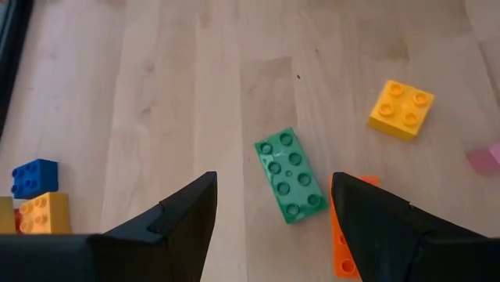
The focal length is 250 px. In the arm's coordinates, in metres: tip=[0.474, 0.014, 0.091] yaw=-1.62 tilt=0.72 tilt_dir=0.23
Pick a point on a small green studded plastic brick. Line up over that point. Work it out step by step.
Small green studded plastic brick: at (301, 200)
Spot straight below the gripper: (292, 204)
Error right in the image ≈ 0.006 m
Error up in the image ≈ 0.003 m
Image right, in the arm's axes = (cos(yaw), sin(yaw)) = (cos(-1.62), sin(-1.62)) = (-0.049, -0.999)
Image up, in the arm's axes = (-sin(yaw), cos(yaw)) = (0.999, -0.049)
Move = error right × image right + error up × image up = 0.006 × (-0.049, -0.999) + 0.003 × (0.999, -0.049) = (0.003, -0.006) m
Target = tip + move = (0.474, 0.014) + (0.003, -0.006) = (0.477, 0.008) m
Length of the move = √(0.003² + (-0.006)²) = 0.007 m
Already lined up (within 0.02 m)? 0.007 < 0.02, so yes
